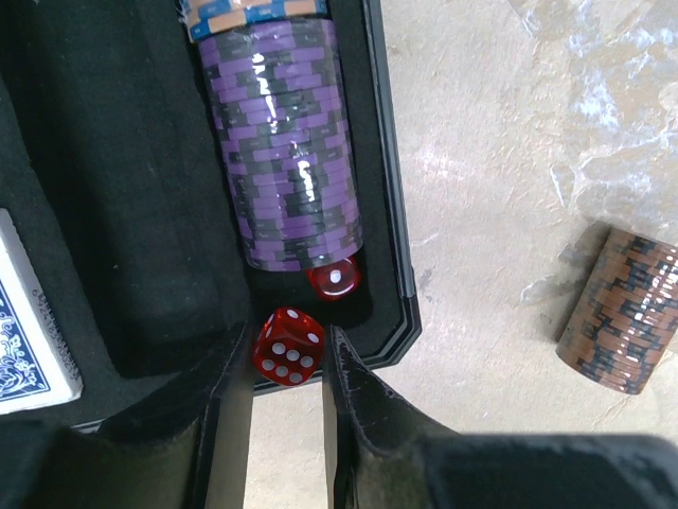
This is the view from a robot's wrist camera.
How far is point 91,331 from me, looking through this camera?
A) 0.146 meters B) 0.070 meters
A)
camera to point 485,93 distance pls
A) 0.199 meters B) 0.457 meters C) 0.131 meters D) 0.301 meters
A)
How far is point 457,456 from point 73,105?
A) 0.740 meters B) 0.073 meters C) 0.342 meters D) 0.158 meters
D)
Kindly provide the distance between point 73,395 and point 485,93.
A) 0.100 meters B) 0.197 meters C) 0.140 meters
B)
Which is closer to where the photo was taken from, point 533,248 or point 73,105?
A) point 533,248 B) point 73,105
B)
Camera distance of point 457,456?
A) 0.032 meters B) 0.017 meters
A)
